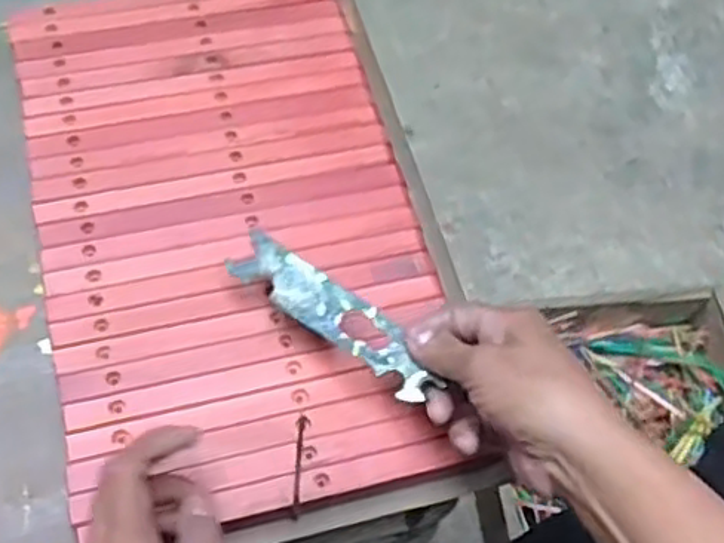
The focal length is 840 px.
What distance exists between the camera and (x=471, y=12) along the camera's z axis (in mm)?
1116

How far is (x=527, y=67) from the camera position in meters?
1.07

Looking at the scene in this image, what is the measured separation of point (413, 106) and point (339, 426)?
0.66 metres

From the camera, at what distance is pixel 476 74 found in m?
1.07

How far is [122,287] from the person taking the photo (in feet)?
1.58

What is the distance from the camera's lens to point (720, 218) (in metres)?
0.98

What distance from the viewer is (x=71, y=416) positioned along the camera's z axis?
1.455ft

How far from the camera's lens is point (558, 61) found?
1072 millimetres

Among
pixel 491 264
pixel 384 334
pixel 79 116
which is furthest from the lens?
pixel 491 264

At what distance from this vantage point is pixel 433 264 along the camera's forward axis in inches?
20.47

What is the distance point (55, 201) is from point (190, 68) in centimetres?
13.1

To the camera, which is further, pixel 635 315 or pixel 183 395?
pixel 635 315

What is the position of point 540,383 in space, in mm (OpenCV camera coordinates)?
(78, 49, 371)

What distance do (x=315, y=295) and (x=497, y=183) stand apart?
56.8 centimetres

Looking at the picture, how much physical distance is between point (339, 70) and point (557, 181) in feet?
1.59

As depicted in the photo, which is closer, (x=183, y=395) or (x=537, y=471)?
(x=537, y=471)

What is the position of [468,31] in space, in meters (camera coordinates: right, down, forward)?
(0.137, -0.310, 1.100)

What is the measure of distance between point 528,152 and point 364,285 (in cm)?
57.3

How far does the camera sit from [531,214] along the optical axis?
37.93 inches

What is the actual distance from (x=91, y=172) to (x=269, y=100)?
0.411 feet

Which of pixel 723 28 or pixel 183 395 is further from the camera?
pixel 723 28

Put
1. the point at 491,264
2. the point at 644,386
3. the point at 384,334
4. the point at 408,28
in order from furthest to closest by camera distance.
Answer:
the point at 408,28 → the point at 491,264 → the point at 644,386 → the point at 384,334

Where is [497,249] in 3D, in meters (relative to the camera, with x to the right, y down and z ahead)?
(0.150, -0.024, 0.940)
